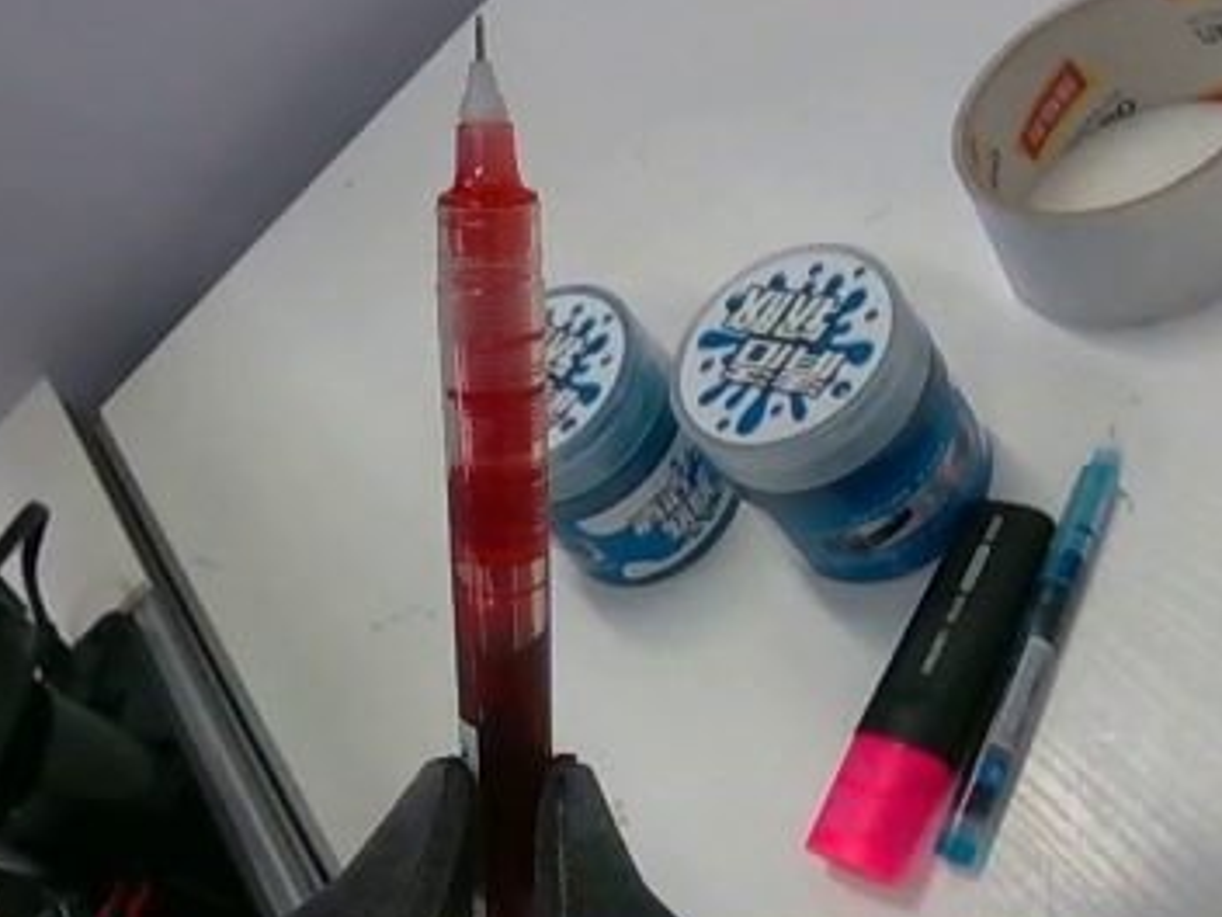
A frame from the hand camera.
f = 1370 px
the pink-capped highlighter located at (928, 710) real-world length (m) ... 0.104
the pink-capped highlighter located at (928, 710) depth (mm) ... 336
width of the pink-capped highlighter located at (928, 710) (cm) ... 2.6
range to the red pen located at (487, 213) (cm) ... 11.8
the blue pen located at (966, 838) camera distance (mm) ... 327
